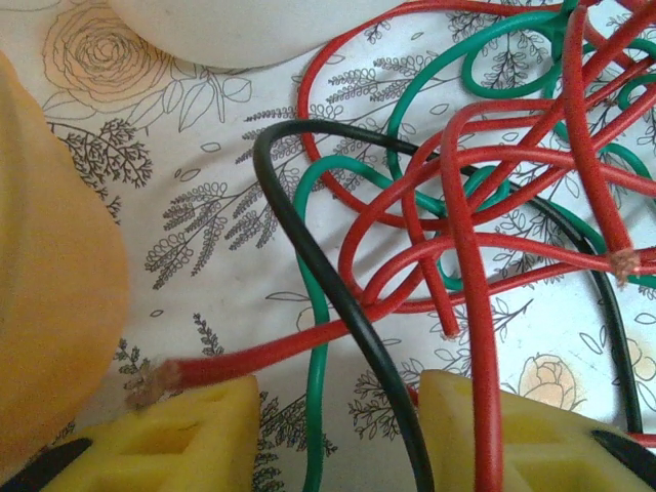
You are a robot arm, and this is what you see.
How far does the orange tray at (51, 308) sit from the gripper fingertips? (Unit: millimeters) Number only.

61

Project the fingertip-to-white tray at (236, 21) vector onto the approach axis: how long is it? (Unit: millimeters) Number only.

43

If I want the fingers aimed exactly at the white tray at (236, 21), how do I shift them without going forward? (Unit: millimeters) Number only. Use signs: + is right and down.

-25, -79

